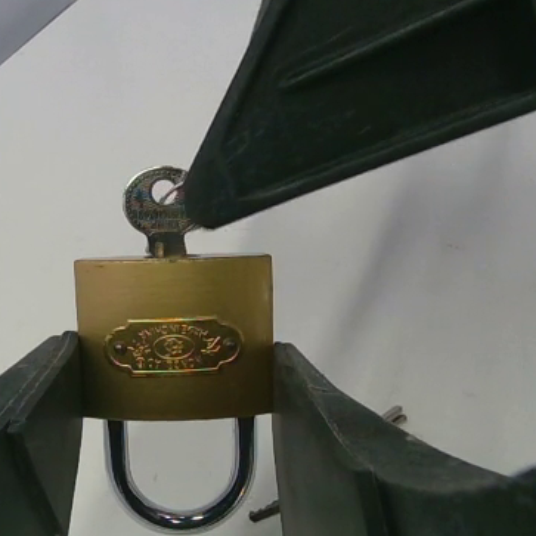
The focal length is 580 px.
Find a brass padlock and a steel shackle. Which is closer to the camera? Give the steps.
Brass padlock: at (176, 334), depth ≈ 13.6 cm
Steel shackle: at (173, 482), depth ≈ 27.3 cm
Depths: 13.6 < 27.3
Closer: brass padlock
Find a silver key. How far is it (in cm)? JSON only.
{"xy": [157, 208], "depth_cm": 13.8}
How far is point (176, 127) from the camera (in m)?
0.466
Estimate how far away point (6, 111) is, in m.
0.547
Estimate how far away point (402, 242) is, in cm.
33.7
